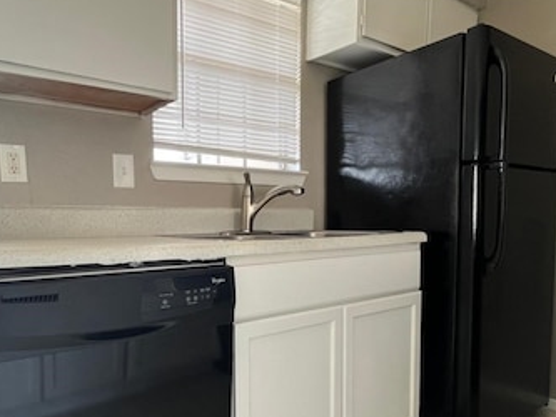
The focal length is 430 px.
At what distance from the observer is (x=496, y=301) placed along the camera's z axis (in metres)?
1.82

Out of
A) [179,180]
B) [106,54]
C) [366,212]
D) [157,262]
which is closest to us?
[157,262]

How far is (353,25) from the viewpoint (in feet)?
6.71

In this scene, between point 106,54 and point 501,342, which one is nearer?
point 106,54

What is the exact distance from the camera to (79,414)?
0.83 meters

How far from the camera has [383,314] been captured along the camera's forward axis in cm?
161

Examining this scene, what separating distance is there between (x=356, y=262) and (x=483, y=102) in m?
0.77

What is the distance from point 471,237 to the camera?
1.73m

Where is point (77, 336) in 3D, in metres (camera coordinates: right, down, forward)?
(-0.42, 0.27, 0.84)

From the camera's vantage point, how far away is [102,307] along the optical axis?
2.87ft

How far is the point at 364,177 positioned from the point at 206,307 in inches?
49.1

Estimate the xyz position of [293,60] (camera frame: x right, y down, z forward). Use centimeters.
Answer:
(5, -70, 222)

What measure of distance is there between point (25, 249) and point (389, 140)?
157 cm

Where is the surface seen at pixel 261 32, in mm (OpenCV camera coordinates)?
(-98, -798, 2109)

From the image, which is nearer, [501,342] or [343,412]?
[343,412]

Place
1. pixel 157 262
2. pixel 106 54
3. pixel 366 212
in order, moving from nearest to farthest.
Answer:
1. pixel 157 262
2. pixel 106 54
3. pixel 366 212

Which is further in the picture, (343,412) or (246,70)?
(246,70)

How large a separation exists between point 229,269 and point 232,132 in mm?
987

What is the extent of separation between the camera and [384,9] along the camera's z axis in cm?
212

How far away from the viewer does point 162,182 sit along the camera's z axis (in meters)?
1.72

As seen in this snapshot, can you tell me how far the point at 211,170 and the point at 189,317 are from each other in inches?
37.1

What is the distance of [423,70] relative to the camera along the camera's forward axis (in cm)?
189

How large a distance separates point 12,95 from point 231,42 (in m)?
0.98
